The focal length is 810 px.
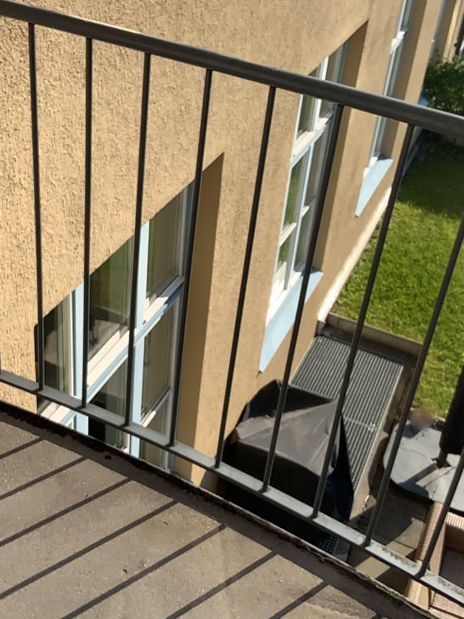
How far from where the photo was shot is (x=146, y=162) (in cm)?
367

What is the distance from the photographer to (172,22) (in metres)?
3.30

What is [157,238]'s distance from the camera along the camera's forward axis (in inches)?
193

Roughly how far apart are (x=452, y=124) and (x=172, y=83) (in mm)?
2471

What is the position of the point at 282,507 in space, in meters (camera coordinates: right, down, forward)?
(0.11, 0.45, 1.88)

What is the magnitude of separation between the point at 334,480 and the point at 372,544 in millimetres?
165

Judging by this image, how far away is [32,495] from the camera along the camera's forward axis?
187 cm

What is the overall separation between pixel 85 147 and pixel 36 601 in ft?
4.43

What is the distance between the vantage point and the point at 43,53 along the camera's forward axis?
105 inches

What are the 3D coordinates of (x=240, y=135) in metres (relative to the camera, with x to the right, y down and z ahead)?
(0.05, -0.94, 4.36)

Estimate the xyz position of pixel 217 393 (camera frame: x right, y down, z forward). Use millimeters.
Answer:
(-32, 186, 1805)

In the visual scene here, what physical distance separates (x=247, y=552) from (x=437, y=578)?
40 cm

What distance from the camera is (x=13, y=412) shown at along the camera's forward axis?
6.73ft

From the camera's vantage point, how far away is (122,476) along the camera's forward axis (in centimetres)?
194

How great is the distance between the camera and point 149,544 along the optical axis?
1798mm

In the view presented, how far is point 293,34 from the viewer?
15.8 ft
